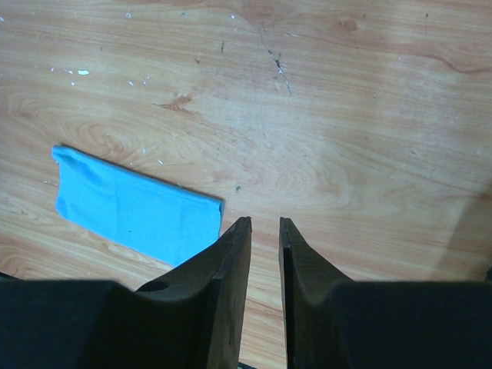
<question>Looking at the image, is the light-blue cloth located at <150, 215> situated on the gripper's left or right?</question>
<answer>left</answer>
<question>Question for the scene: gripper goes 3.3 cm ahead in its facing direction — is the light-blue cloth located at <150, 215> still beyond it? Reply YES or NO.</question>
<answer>YES</answer>
